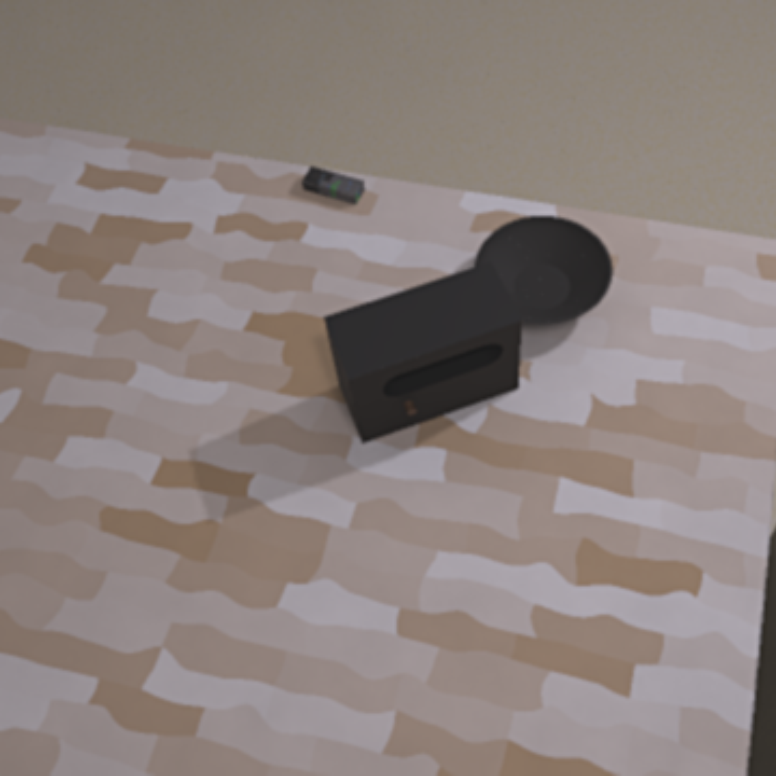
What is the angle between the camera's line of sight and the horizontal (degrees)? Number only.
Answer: 58
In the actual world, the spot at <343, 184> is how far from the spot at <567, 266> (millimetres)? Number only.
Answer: 295
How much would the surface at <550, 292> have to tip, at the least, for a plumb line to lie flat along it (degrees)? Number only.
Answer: 89
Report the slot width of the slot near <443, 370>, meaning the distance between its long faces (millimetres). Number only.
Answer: 39
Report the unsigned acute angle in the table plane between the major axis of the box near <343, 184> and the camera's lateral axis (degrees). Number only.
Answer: 24
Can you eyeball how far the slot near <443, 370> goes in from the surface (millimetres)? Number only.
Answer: 19
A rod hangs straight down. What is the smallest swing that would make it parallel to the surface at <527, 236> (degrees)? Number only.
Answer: 49
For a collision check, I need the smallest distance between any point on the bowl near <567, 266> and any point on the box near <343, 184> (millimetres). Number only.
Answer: 182
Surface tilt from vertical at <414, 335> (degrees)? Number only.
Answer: 90
